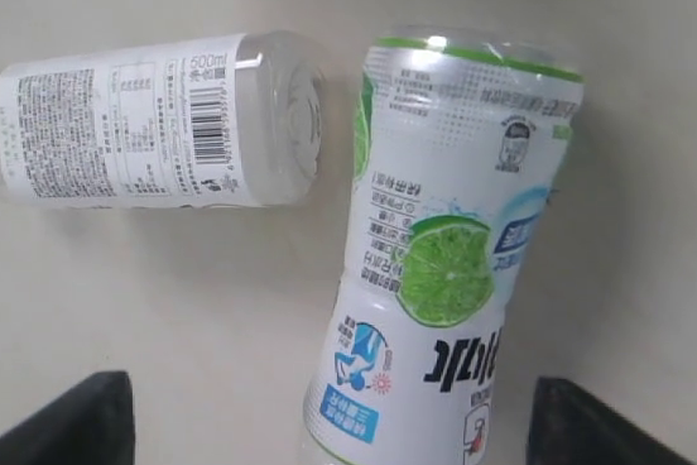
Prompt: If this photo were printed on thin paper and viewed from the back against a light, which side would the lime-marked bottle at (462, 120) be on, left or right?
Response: Left.

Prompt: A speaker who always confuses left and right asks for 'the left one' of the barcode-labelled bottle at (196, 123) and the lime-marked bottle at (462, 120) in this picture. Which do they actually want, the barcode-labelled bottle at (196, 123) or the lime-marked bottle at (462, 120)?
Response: The lime-marked bottle.

